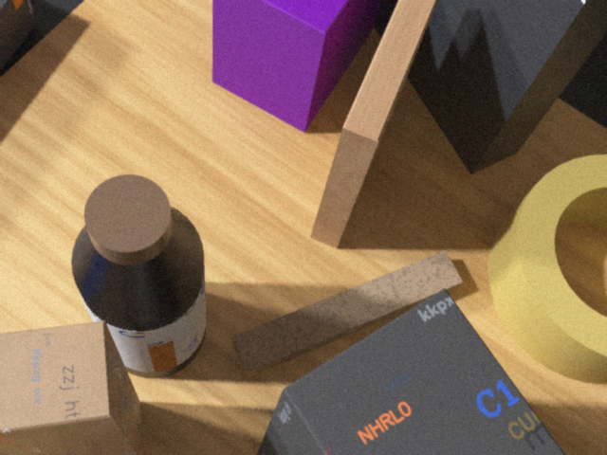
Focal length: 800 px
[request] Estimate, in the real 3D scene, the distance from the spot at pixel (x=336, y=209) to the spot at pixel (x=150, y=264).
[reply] About 13.4cm.
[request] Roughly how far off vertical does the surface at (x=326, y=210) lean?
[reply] About 0 degrees.
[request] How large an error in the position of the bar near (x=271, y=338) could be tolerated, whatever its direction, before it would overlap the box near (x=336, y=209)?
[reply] About 2.7cm.
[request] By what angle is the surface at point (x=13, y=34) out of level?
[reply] About 90 degrees.
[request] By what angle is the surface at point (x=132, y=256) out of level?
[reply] About 89 degrees.
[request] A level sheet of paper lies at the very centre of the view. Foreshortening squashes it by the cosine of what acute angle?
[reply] About 24 degrees.
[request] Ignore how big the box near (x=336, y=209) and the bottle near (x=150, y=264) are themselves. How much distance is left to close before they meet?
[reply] About 7.2cm.
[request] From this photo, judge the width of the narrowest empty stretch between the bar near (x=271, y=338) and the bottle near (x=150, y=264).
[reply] About 1.5cm.
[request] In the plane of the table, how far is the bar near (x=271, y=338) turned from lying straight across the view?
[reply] About 24 degrees.
